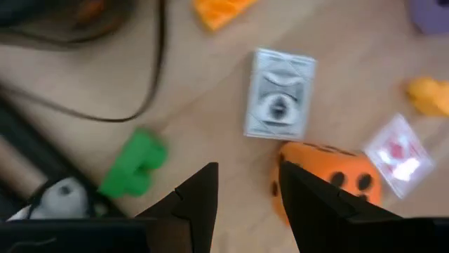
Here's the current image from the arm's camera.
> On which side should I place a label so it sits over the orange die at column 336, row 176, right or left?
right
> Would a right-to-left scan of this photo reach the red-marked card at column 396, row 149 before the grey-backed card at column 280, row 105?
yes
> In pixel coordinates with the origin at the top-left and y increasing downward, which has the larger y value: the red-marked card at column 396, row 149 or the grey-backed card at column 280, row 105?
the red-marked card
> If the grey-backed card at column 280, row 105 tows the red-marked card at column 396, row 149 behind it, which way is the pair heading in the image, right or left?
left
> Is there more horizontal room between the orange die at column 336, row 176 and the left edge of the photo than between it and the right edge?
yes
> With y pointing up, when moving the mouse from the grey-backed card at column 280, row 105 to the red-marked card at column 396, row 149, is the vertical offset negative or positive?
negative
